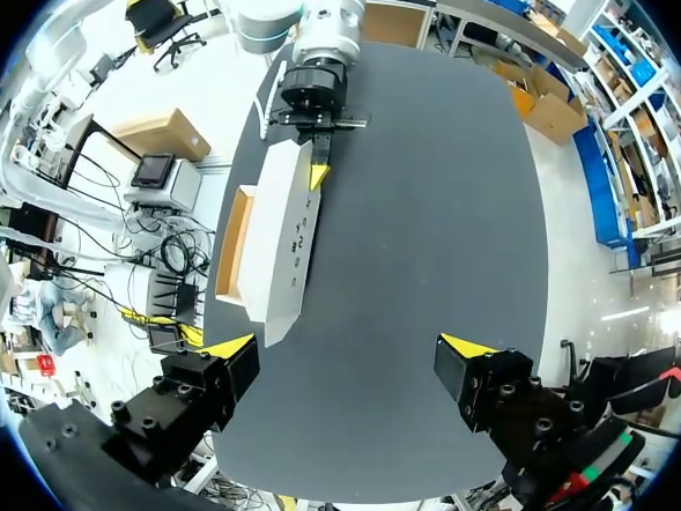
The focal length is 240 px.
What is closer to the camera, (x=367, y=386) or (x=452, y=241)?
(x=367, y=386)

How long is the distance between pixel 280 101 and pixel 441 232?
450mm

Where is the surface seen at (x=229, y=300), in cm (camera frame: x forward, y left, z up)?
(37.1, 18.5, -7.3)

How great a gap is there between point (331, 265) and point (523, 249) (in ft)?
1.30

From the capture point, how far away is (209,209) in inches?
44.39

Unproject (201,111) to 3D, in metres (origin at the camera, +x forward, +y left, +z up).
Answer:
(1.355, 1.036, 1.059)

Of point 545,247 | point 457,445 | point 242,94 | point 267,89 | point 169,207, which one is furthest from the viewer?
point 242,94

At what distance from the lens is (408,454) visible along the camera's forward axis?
345 mm

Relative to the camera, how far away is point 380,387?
1.220ft

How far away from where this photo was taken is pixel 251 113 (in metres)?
0.46

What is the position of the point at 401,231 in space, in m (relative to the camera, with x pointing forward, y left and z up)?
(0.413, -0.106, 0.041)

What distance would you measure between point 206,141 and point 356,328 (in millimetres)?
1435

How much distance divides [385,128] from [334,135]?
0.11 metres

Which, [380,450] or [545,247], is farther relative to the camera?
[545,247]

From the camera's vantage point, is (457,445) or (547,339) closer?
(457,445)

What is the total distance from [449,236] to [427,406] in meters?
0.32

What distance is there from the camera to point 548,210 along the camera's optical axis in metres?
1.20

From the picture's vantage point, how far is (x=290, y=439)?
35.6cm

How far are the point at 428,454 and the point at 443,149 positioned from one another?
2.071ft

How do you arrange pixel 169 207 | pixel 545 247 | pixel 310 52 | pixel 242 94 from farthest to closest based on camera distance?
pixel 242 94
pixel 169 207
pixel 545 247
pixel 310 52

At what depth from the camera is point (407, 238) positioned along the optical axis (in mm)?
411

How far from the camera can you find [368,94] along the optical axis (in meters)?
0.47

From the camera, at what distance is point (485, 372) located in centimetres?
6.4
